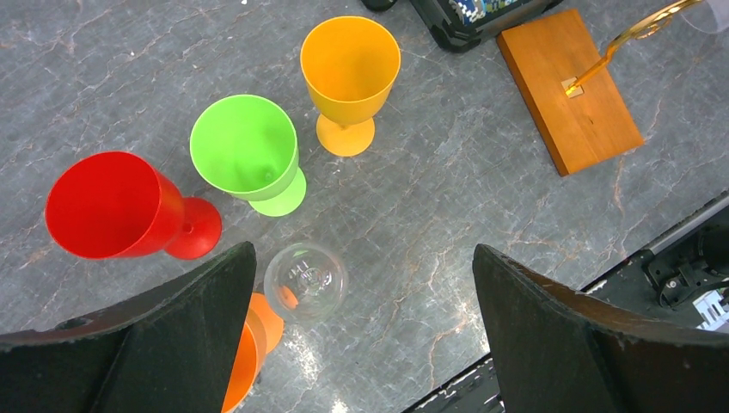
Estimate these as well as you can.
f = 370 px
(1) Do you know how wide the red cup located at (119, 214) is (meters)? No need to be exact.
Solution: 0.08 meters.
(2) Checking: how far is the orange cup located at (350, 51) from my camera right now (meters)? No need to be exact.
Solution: 0.36 meters.
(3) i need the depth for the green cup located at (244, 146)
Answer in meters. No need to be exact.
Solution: 0.37 meters.
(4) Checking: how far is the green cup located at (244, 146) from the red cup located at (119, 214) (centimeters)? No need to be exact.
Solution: 13 centimeters.
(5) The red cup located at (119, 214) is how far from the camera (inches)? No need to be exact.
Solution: 14 inches.
